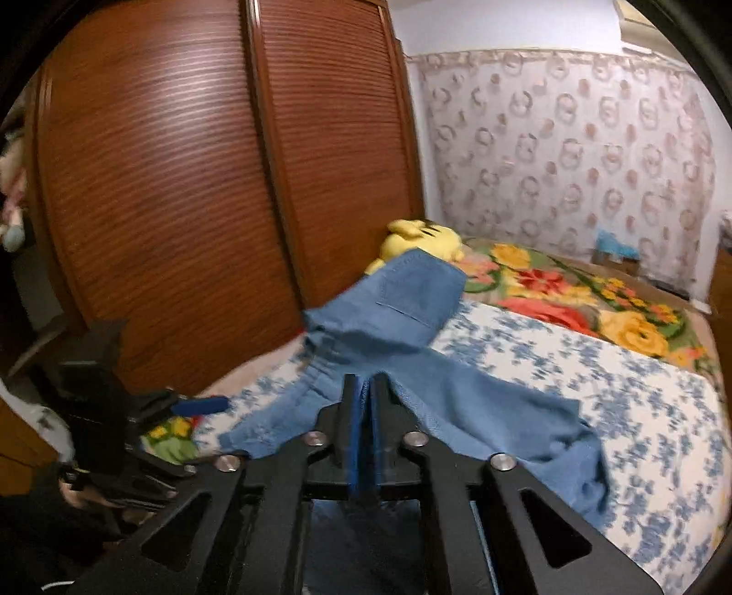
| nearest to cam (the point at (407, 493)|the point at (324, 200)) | The point at (407, 493). |
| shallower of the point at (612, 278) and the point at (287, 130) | The point at (287, 130). |
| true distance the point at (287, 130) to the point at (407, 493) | 894mm. |
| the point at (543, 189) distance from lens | 1442mm. |
